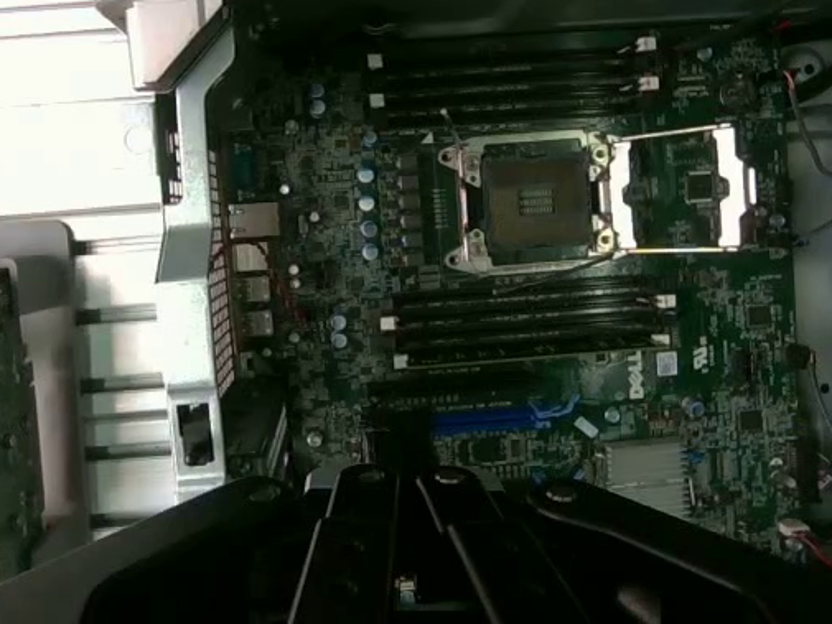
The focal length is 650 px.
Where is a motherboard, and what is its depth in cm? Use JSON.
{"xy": [513, 265], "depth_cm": 35.1}
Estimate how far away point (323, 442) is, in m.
0.35
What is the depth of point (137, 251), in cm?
36.7
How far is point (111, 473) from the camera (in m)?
0.37
